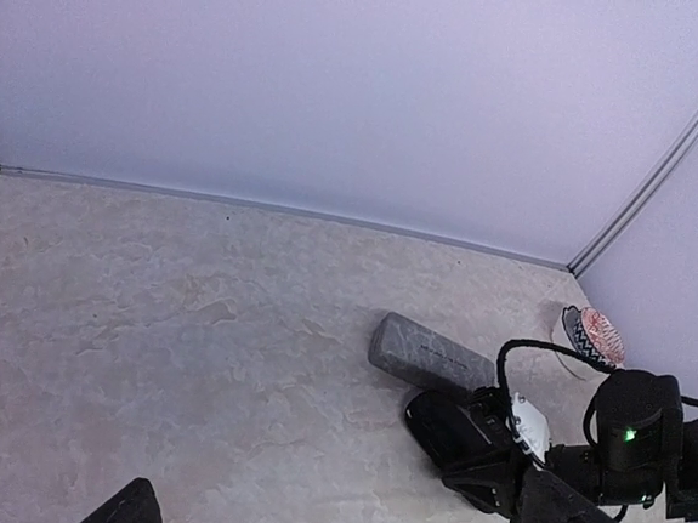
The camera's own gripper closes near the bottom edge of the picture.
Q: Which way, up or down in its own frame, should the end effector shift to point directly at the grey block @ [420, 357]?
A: down
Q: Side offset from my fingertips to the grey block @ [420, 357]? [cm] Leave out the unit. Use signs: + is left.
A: -9.7
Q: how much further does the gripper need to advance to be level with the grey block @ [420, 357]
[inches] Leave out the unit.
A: 13.4
